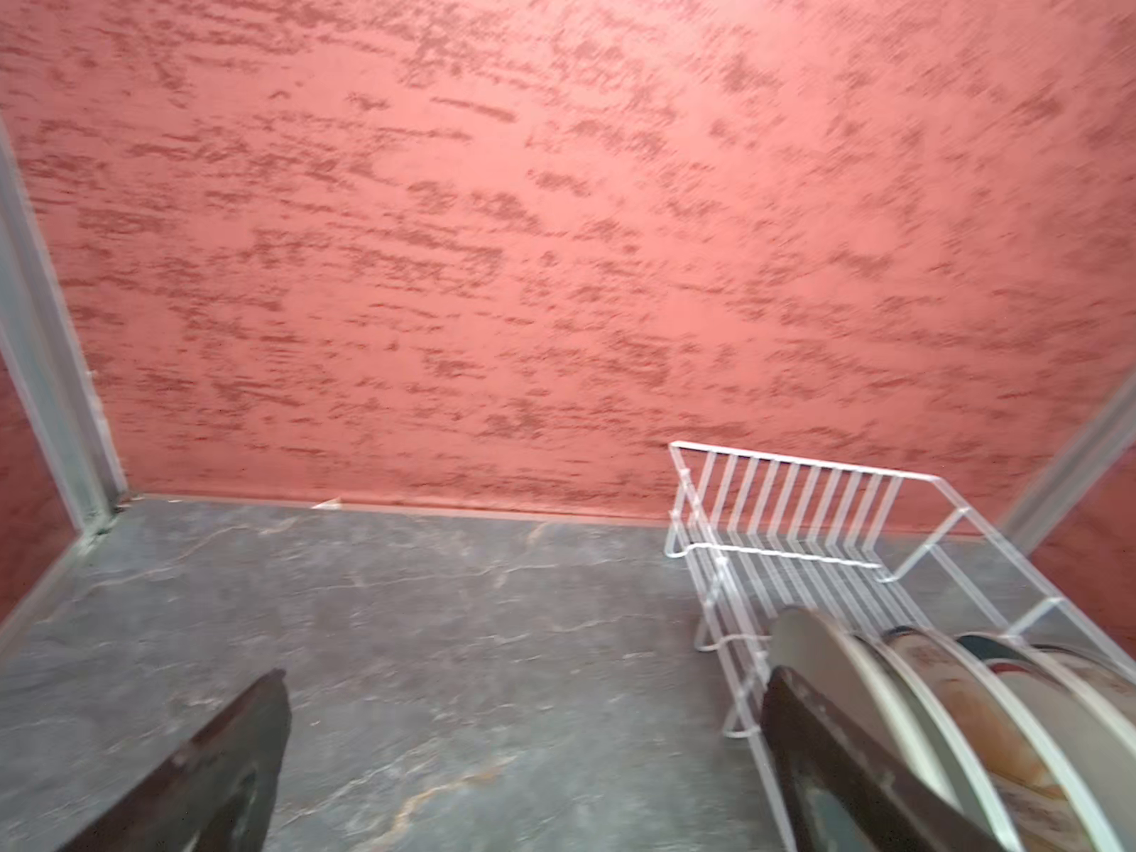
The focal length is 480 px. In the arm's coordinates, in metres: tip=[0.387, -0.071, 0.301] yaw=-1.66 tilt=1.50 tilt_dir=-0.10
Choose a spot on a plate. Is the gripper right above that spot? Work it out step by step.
Plate: pixel (1049, 800)
Spot straight below the gripper: below the image
Error right in the image ≈ 0.293 m
Error up in the image ≈ 0.059 m
Image right, in the arm's axes = (cos(yaw), sin(yaw)) = (cos(-1.66), sin(-1.66)) = (-0.089, -0.996)
Image up, in the arm's axes = (-sin(yaw), cos(yaw)) = (0.996, -0.089)
Move = error right * image right + error up * image up = 0.293 * (-0.089, -0.996) + 0.059 * (0.996, -0.089) = (0.033, -0.297) m
Target = tip + move = (0.387, -0.071) + (0.033, -0.297) = (0.420, -0.368) m
Distance to move = sqrt(0.033^2 + (-0.297)^2) = 0.299 m
Lined up (within 0.02 m)? 0.299 >= 0.02, so no
